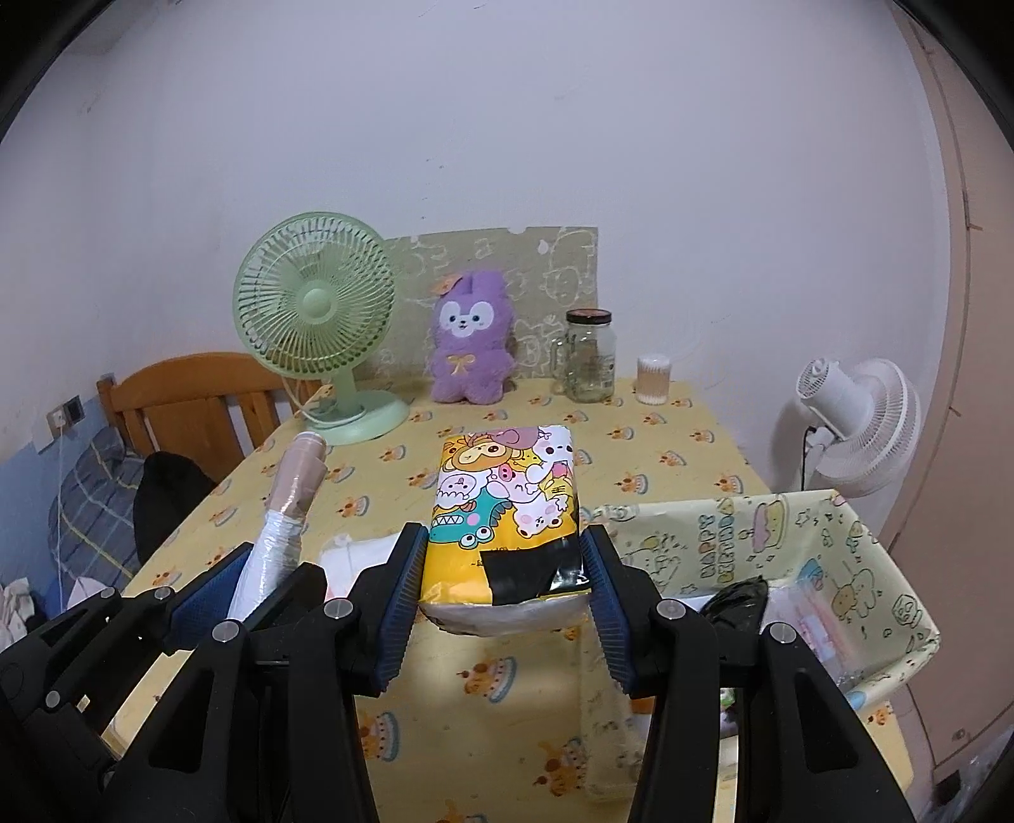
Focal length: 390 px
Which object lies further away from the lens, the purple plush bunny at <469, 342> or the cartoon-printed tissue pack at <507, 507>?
It would be the purple plush bunny.
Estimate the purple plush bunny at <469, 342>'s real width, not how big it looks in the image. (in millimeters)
I'd say 129 millimeters.
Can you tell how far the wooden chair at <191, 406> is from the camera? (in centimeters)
Close to 76.3 centimeters.
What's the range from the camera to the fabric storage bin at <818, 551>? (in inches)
That's 8.3 inches.
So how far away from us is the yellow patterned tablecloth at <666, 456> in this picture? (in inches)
Looks like 17.8 inches.
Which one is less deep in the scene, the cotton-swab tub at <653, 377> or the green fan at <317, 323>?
The green fan is the nearer one.
